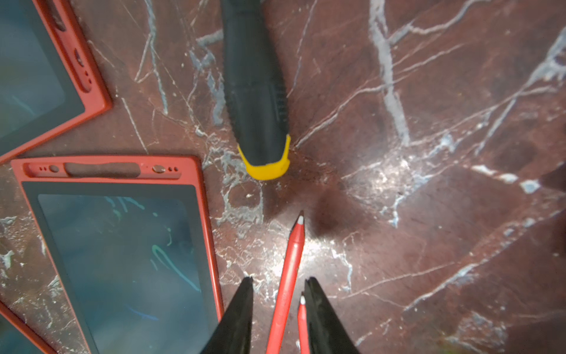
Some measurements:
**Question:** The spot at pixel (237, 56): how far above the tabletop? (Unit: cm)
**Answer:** 2

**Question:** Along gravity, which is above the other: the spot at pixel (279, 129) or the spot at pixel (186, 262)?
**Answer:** spot at pixel (279, 129)

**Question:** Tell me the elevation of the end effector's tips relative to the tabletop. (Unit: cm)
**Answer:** 3

